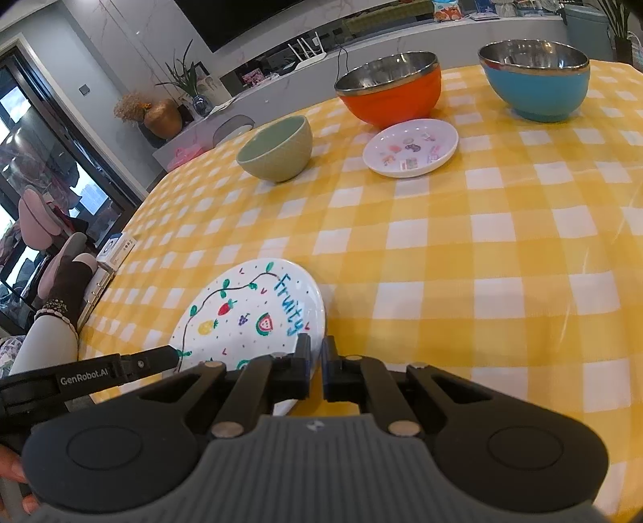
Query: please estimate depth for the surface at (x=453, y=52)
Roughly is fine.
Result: 105 centimetres
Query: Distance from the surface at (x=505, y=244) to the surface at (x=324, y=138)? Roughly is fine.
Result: 28 centimetres
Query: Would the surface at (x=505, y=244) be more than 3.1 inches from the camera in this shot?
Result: yes
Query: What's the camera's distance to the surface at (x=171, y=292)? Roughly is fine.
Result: 31 centimetres
